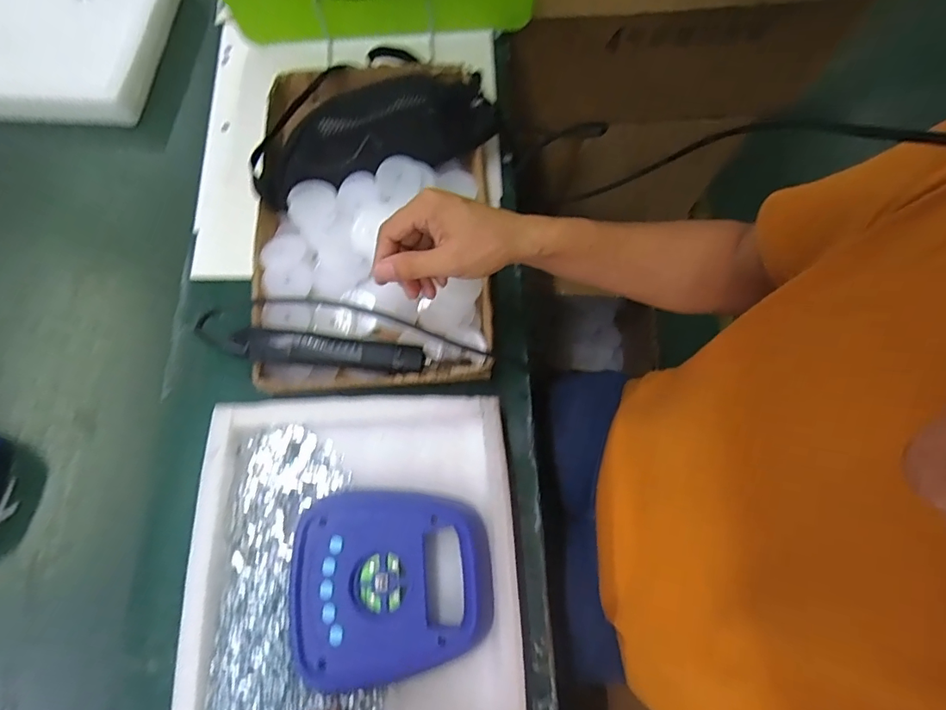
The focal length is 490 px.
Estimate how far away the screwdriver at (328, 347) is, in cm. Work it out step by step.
Edges: (234, 343), (426, 359)
Actual span across the view ≈ 19.9 cm
Span in pixels = sqrt((426 - 234)^2 + (359 - 343)^2) = 193 px
Distance = focal length * actual span / span in pixels = 490 * 19.9 / 193 = 50.5 cm
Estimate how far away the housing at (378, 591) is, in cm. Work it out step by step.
Edges: (289, 591), (492, 591)
Actual span across the view ≈ 18.2 cm
Span in pixels = 492 - 289 = 203 px
Distance = focal length * actual span / span in pixels = 490 * 18.2 / 203 = 43.9 cm
